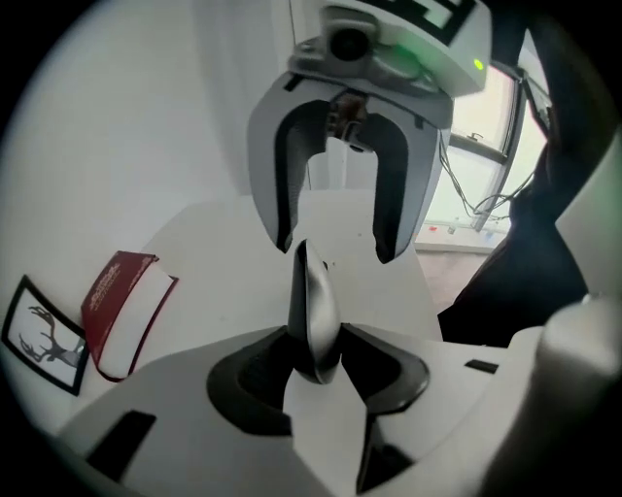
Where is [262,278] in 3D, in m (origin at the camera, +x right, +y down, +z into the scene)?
(-0.059, 0.034, 0.167)

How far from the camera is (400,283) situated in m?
0.141

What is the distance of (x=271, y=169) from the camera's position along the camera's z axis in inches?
2.92

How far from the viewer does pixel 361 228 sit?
0.211m

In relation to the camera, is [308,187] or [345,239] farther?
[308,187]

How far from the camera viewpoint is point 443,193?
39.46 inches

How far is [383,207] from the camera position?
3.26 inches

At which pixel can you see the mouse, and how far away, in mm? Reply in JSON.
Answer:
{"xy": [314, 319], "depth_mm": 92}

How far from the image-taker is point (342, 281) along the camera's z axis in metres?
0.152

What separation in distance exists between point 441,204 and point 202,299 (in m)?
1.713

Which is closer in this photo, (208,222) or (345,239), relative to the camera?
(345,239)

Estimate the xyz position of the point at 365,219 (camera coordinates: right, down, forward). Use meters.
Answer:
(0.087, -0.049, 0.225)

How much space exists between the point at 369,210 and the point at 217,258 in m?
0.265

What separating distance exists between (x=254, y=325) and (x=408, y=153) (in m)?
0.179

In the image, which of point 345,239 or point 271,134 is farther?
point 345,239

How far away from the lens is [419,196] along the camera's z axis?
7.0 cm

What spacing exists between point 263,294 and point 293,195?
0.114 metres

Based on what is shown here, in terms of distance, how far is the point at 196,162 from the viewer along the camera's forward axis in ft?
1.313
